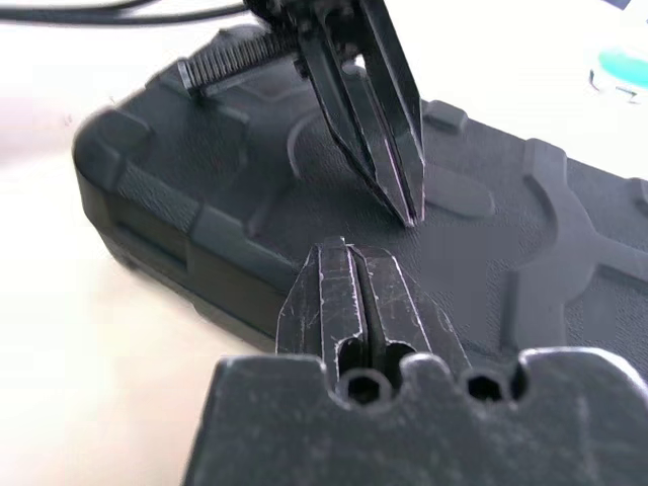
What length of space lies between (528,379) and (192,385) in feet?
0.437

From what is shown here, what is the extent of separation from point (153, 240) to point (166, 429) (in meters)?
0.067

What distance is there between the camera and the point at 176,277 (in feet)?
0.472

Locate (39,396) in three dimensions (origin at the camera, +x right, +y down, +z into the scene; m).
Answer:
(-0.100, 0.054, 0.138)

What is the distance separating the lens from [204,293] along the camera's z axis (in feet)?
0.460

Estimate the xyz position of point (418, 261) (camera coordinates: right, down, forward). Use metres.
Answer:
(0.031, 0.005, 0.128)

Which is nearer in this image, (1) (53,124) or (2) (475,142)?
(2) (475,142)

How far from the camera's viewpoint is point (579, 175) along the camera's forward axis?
0.560 feet

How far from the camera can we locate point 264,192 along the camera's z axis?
13.5cm

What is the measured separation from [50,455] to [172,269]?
0.235 ft

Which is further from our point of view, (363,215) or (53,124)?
(53,124)

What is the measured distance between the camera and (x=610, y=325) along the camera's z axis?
124 millimetres

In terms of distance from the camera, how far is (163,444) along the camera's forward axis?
0.449ft

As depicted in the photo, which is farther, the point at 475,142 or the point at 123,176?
the point at 475,142

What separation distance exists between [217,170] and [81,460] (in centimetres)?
10.7

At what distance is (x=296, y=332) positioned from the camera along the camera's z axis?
66 millimetres

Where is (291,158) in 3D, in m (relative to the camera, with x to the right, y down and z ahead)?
(-0.012, -0.032, 0.146)

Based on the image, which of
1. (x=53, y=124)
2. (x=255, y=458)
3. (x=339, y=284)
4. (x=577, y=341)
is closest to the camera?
(x=255, y=458)

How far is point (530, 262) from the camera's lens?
13.5 cm

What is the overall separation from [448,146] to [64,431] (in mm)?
181

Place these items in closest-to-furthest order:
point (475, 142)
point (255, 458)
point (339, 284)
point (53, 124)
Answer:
point (255, 458), point (339, 284), point (475, 142), point (53, 124)

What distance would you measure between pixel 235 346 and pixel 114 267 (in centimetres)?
6.5

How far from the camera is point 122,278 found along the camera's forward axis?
0.171 meters
